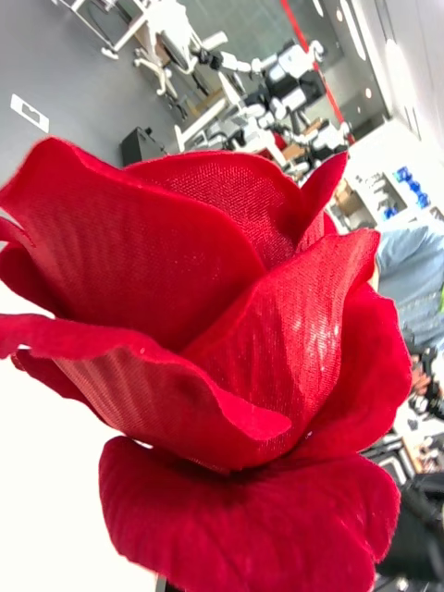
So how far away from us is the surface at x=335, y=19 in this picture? The surface at x=335, y=19 sits about 526.9 cm away.
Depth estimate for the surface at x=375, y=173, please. Roughly 548.2 cm.
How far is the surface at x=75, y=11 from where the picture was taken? That's 345.1 cm.
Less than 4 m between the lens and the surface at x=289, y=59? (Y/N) Y.
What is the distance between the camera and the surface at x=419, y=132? About 529.1 cm.
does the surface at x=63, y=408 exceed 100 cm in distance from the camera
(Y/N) N.
